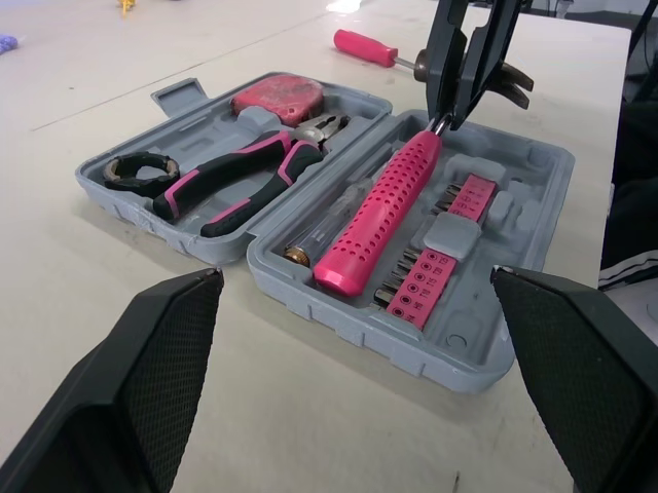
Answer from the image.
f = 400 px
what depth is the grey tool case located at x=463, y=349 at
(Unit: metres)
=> 0.161 m.
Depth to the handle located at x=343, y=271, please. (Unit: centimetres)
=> 17.3 cm.
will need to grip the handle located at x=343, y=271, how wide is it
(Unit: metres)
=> 0.021 m.
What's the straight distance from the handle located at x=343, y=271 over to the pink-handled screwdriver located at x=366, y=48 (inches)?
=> 13.9 in.
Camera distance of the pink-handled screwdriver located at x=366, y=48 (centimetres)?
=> 44.0 cm.
